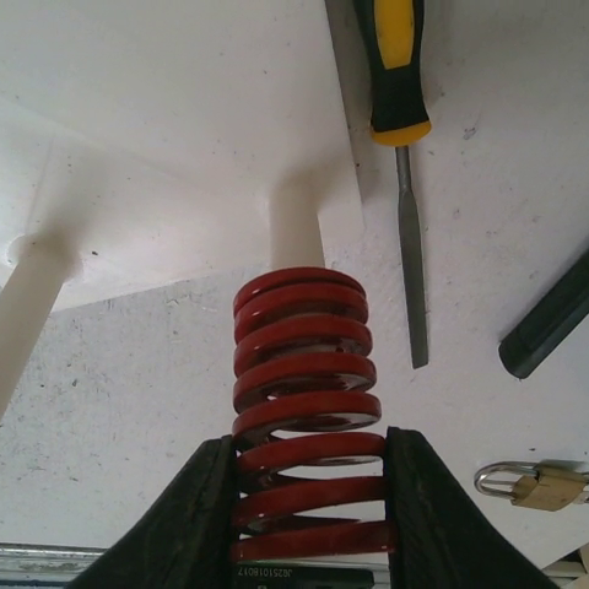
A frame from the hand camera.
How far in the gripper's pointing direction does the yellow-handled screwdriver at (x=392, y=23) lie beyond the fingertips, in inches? 2.2 inches
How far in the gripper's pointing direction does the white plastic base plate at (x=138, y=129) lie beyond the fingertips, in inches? 2.4 inches
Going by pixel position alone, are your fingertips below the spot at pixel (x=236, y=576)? no
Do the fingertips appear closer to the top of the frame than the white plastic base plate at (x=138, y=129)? no
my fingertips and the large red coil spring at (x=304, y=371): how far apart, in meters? 0.019 meters
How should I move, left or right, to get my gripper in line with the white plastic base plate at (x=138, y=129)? left
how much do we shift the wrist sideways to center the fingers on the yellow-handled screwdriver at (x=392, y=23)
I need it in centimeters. right: 2.0 centimeters
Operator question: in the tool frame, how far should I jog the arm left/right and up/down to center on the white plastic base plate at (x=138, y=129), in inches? left: 1.8 inches / up: 2.1 inches
